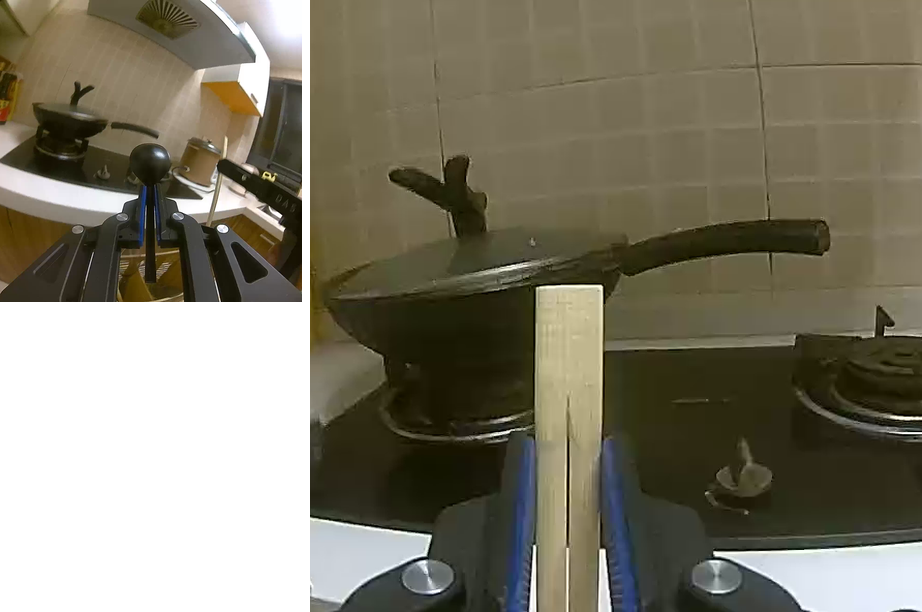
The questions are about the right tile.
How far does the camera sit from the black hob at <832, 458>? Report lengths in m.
0.472 metres.
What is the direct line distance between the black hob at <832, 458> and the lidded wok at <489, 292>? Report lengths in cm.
29.9 centimetres.
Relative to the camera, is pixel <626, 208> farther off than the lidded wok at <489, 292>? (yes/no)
Yes.
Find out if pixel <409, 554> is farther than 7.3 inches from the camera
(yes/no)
Yes.
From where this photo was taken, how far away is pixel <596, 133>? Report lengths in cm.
83.6 centimetres.
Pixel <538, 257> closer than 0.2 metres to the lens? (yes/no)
No.
